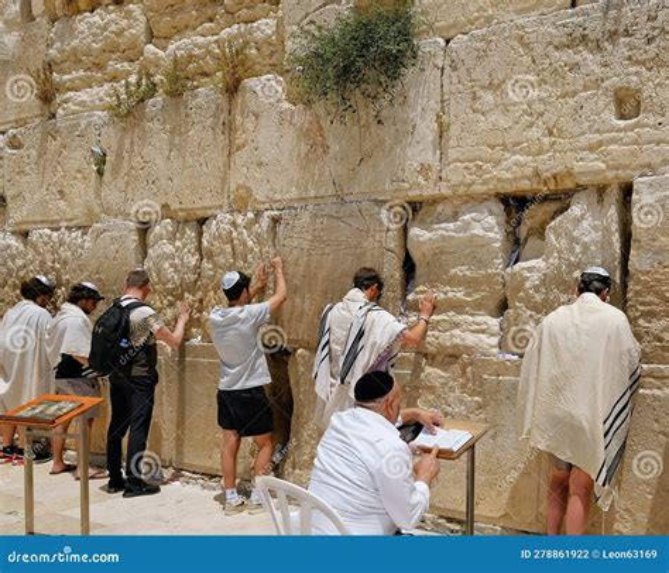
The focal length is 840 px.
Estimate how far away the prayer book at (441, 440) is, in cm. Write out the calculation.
Opposite edges: (410, 444), (472, 434)
Real size ≈ 27.2 cm
Apparent size = √((472 - 410)² + (444 - 434)²) = 63 px
Distance = focal length × real size / apparent size = 840 × 27.2 / 63 = 362.7 cm
